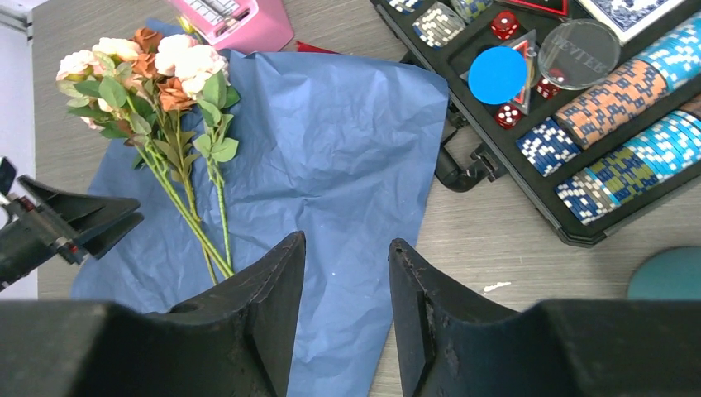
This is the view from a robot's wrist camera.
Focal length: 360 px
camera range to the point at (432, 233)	39.6 cm
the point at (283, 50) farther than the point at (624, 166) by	20.6 cm
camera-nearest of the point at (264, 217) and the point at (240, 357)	the point at (240, 357)
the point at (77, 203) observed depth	42.6 cm
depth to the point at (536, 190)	31.1 cm
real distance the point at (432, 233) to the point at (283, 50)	31.3 cm
